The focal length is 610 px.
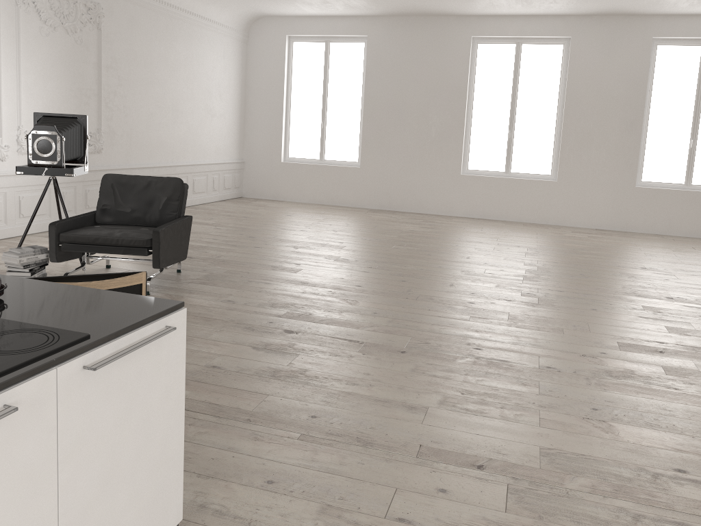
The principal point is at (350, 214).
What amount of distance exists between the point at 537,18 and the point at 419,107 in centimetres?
269

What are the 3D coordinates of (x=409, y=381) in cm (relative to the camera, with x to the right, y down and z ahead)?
(36, 102, 368)

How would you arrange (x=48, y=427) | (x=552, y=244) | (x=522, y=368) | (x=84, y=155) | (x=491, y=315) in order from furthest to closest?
(x=552, y=244) → (x=84, y=155) → (x=491, y=315) → (x=522, y=368) → (x=48, y=427)

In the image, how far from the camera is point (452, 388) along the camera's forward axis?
361cm

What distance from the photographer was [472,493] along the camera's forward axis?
100 inches

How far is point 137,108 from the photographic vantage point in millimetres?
9527

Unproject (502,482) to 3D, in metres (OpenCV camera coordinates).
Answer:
(0.66, 1.17, 2.64)

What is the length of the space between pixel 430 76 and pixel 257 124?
3.83 m

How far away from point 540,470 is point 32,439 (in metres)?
2.19

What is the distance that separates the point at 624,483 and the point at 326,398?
1530 mm

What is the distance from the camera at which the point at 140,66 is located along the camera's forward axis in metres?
9.50

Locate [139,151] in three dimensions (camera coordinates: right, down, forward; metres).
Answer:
(-3.37, -1.00, 9.65)

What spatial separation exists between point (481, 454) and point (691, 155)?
979 cm

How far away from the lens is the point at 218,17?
11.5 m

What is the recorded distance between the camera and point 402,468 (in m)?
2.71

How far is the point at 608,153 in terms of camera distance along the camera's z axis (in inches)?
433

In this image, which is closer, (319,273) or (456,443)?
(456,443)

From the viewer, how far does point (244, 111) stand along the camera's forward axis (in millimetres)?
12988

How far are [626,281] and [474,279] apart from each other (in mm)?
1808

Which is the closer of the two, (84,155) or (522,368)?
(522,368)

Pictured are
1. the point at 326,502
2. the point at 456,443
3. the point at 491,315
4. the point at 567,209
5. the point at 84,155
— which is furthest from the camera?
the point at 567,209

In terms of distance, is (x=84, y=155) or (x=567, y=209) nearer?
(x=84, y=155)

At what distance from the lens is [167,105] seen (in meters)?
10.3
